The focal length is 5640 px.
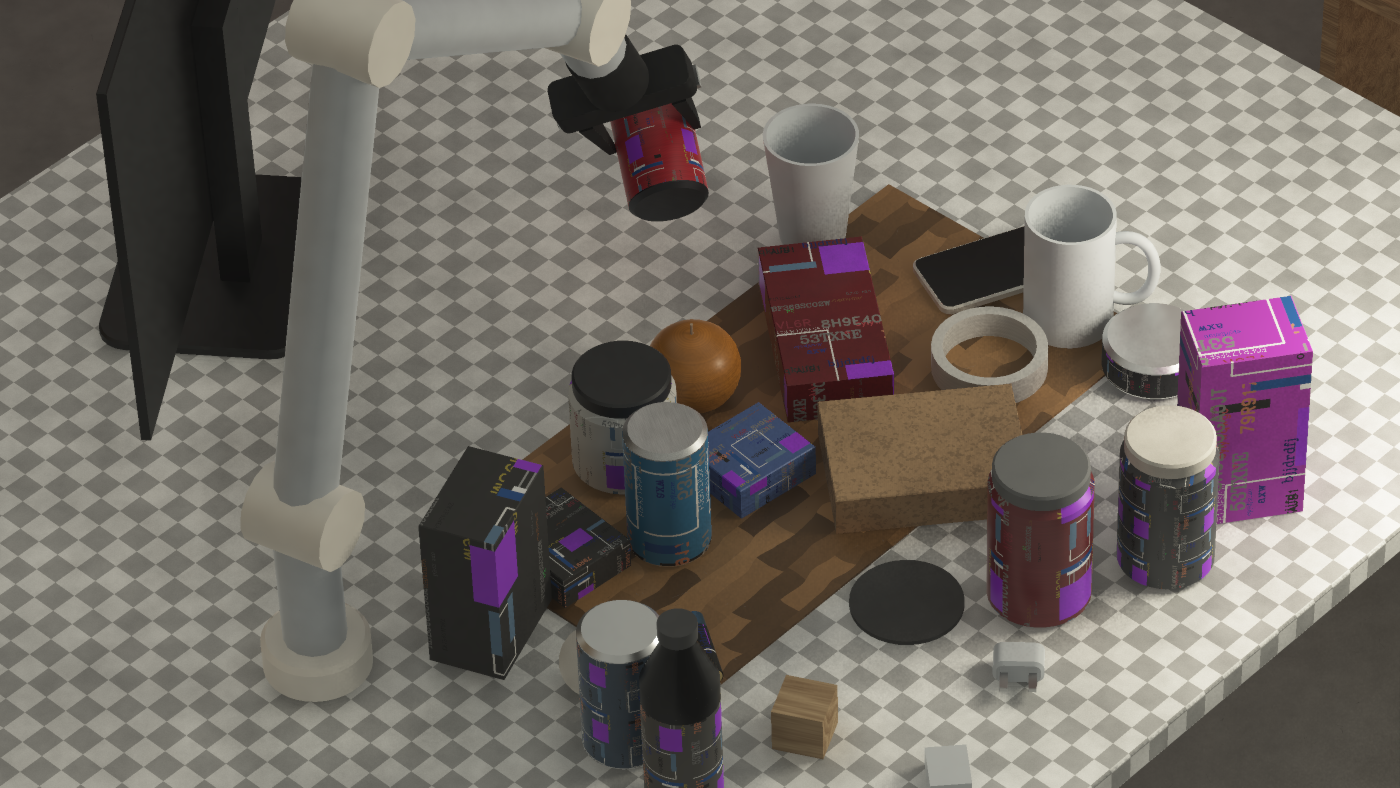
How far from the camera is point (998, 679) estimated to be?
4.297 metres

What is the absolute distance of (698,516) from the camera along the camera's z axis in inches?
172.08

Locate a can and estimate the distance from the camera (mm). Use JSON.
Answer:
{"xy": [667, 484], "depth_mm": 4333}

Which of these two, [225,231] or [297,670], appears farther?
[225,231]

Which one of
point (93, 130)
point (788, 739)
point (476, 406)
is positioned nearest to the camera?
point (788, 739)

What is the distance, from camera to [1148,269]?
14.920 feet

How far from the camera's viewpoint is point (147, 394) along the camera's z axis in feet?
14.421

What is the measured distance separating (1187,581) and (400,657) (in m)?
0.610

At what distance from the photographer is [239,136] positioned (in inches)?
179.58

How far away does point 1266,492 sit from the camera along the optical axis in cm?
440.6

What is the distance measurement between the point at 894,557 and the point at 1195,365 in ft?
0.932

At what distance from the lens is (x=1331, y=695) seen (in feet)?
16.774

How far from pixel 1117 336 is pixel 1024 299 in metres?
0.092

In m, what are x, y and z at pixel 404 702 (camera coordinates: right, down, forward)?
(-0.225, 0.235, 4.303)

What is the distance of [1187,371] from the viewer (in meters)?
4.358

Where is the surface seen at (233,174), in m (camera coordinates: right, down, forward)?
(-0.378, -0.178, 4.568)

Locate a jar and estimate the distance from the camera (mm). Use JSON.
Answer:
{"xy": [1040, 530], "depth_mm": 4264}

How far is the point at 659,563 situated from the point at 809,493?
0.144 metres

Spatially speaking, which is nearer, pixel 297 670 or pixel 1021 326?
pixel 297 670
